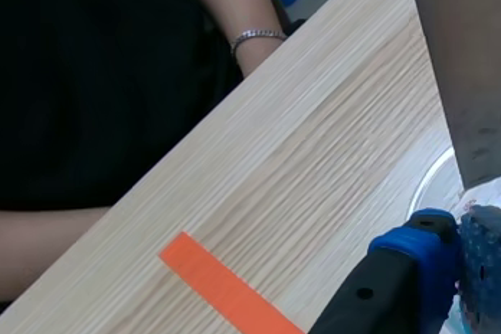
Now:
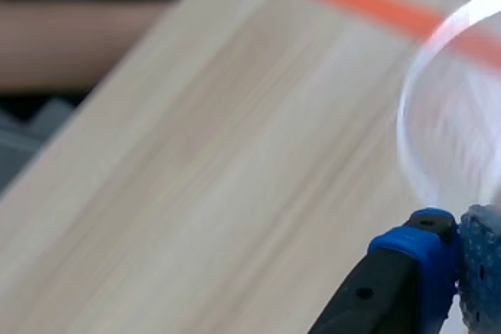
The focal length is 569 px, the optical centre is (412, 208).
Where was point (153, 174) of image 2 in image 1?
out of view
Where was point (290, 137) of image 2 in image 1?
out of view
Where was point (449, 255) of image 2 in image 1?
on the gripper
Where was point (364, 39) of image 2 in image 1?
out of view
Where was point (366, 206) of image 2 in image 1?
out of view
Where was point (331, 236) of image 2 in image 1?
out of view
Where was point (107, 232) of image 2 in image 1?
out of view
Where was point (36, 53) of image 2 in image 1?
out of view
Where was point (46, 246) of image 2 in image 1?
out of view
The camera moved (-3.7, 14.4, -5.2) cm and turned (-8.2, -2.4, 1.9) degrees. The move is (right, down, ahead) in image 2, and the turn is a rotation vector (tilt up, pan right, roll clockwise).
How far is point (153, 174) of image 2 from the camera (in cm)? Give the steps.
Same point in image 1: out of view, so can't triangulate
Estimated depth ≈ 34.1 cm
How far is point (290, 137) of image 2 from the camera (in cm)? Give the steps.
Same point in image 1: out of view, so can't triangulate
Estimated depth ≈ 31.9 cm
